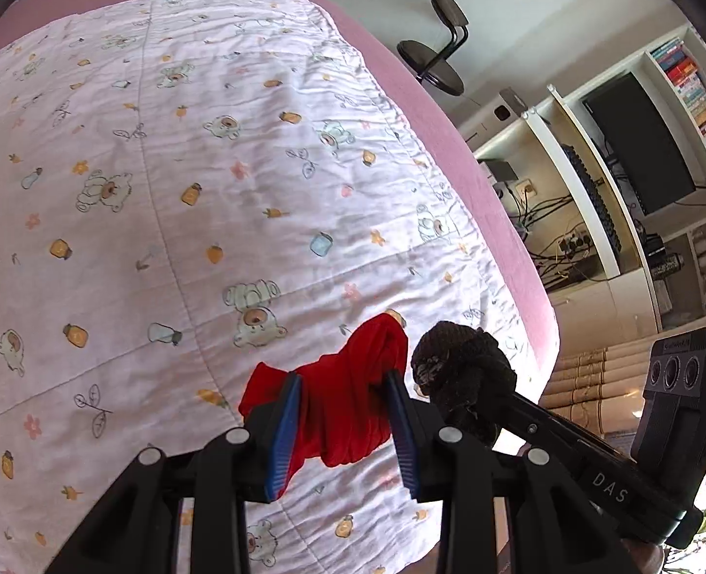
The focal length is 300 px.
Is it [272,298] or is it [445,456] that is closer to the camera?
[445,456]

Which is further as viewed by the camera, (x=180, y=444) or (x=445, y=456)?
(x=180, y=444)

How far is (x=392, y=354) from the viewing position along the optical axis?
12.6cm

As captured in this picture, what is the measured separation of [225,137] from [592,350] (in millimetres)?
1243

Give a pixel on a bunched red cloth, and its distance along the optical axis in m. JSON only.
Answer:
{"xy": [347, 398], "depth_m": 0.114}

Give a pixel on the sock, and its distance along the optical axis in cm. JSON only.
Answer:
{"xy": [459, 374], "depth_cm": 15.3}

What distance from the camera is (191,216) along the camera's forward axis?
21.8 cm

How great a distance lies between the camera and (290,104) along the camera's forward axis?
0.29m

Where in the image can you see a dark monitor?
(635, 144)

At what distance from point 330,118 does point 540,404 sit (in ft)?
3.45

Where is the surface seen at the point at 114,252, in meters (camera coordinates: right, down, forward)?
(-0.186, -0.031, 0.179)

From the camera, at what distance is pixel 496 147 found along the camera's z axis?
101.9 cm

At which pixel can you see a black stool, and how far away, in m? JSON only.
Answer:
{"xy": [445, 75], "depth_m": 1.078}

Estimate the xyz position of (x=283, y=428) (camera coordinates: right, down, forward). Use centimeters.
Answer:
(-2.1, 4.2, 8.1)

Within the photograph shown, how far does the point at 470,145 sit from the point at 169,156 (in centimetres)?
130.2

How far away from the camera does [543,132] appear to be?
2.496ft

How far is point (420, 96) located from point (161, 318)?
1.913 feet

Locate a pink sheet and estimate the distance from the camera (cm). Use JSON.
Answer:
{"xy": [459, 140], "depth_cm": 52.0}

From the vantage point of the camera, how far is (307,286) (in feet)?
0.82

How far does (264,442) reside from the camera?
7.2 cm

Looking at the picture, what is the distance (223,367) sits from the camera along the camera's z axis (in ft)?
0.65

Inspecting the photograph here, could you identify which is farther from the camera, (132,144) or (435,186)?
(435,186)

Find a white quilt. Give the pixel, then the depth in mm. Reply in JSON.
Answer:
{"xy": [186, 184], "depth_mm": 224}
